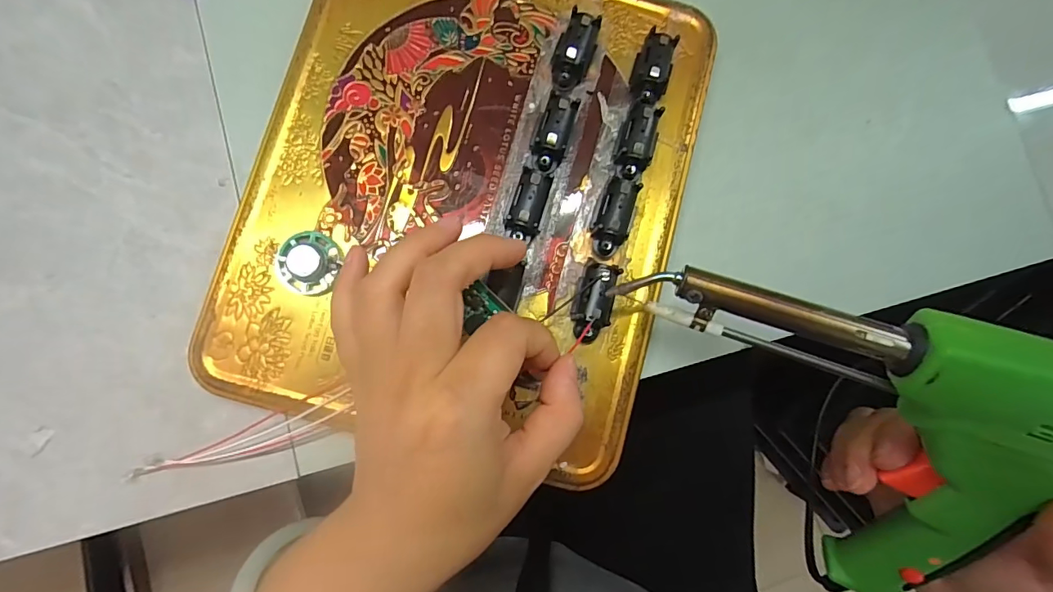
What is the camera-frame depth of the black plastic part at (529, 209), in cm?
21.0
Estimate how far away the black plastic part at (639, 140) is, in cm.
21.7
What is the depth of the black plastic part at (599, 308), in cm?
20.8
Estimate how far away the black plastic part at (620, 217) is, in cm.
21.3
